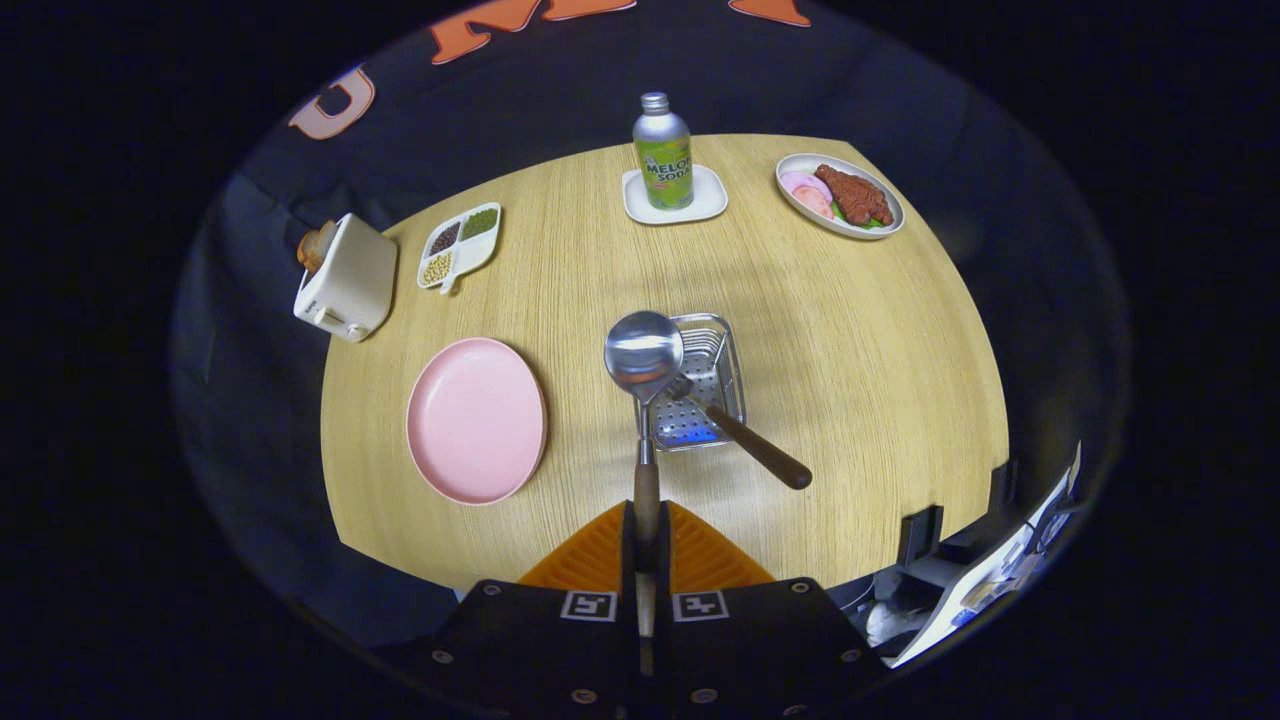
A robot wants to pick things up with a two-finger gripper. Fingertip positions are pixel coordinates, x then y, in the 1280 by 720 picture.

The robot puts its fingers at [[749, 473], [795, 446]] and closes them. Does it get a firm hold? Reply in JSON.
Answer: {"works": true}

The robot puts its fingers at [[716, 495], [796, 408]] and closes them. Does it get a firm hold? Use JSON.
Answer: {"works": true}

